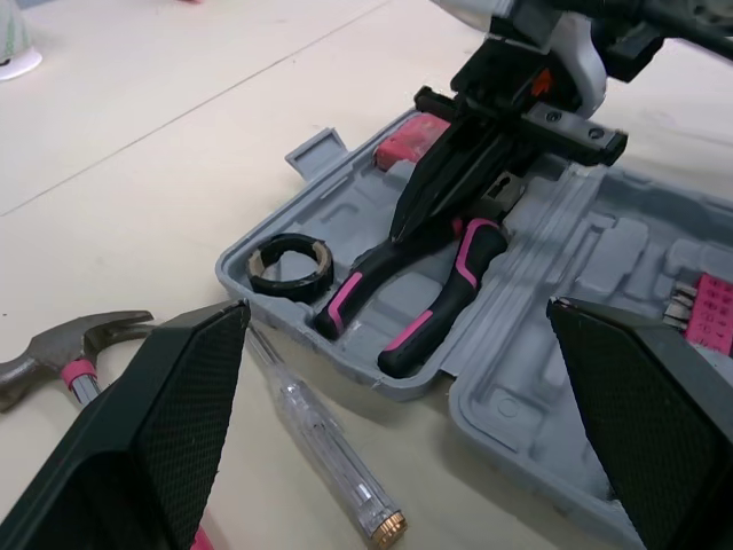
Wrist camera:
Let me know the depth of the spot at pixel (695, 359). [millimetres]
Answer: 65 millimetres
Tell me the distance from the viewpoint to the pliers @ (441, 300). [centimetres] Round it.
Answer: 21 centimetres
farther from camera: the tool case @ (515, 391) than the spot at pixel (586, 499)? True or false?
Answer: true
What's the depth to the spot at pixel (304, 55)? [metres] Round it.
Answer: 0.45 metres
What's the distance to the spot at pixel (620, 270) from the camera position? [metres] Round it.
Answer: 0.22 metres
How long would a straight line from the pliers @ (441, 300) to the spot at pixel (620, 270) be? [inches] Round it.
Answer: 4 inches
